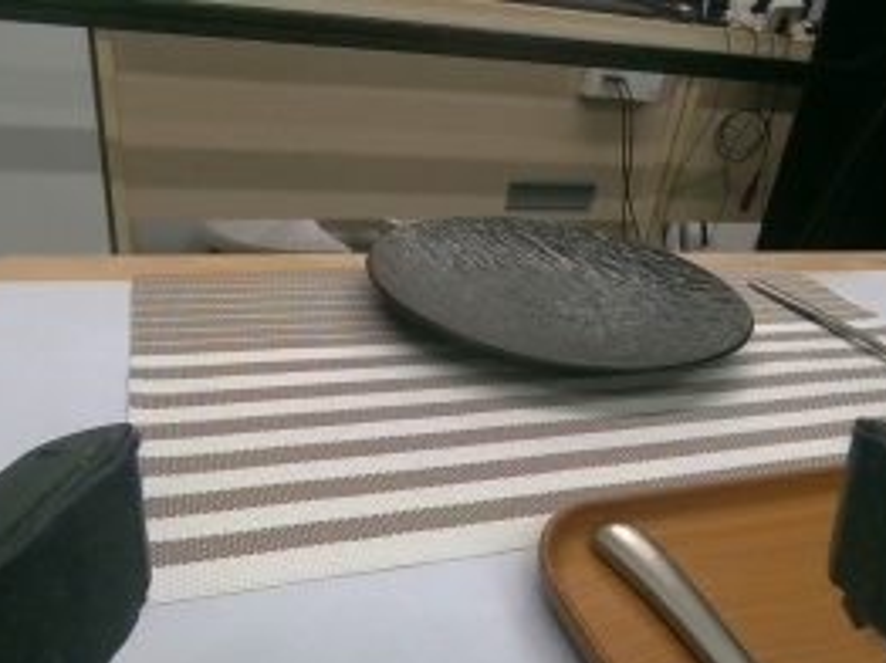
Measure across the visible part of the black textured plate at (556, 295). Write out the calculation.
Physical span ≈ 19.8 cm
Edges: (370, 256), (748, 331)
Span in pixels = √((748 - 370)² + (331 - 256)²) = 385 px
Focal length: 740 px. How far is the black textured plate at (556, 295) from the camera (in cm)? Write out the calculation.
Depth = focal length · physical span / span in pixels = 740 · 19.8 / 385 = 38.1 cm
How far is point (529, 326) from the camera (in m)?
0.379
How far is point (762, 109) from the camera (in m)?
1.641
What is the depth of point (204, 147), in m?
1.337
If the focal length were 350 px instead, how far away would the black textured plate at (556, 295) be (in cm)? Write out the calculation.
Depth = focal length · physical span / span in pixels = 350 · 19.8 / 385 = 18.0 cm
